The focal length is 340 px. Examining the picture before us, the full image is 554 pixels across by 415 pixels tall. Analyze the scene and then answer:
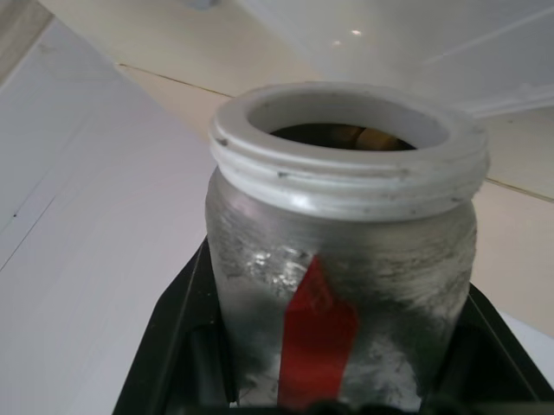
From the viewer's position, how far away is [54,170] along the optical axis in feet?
2.590

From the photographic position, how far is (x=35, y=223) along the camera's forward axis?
0.770 meters

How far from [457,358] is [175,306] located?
54 millimetres

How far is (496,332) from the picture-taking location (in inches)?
2.43

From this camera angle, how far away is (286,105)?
0.065 meters

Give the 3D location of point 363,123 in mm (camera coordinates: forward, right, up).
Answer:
(67, 17, 17)

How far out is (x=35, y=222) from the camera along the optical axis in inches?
30.32

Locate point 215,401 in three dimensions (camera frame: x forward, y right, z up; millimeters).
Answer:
(63, -11, -36)

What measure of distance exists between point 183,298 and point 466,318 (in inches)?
2.11

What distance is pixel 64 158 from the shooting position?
31.27 inches

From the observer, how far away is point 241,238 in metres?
0.056

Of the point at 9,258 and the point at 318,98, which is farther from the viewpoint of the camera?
the point at 9,258

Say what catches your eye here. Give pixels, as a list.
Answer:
- jar (346,259)

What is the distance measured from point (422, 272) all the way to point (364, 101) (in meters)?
0.033

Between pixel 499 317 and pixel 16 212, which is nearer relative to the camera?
pixel 499 317

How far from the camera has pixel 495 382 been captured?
59mm

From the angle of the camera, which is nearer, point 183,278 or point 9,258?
point 183,278

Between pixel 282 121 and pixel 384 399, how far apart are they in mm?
55
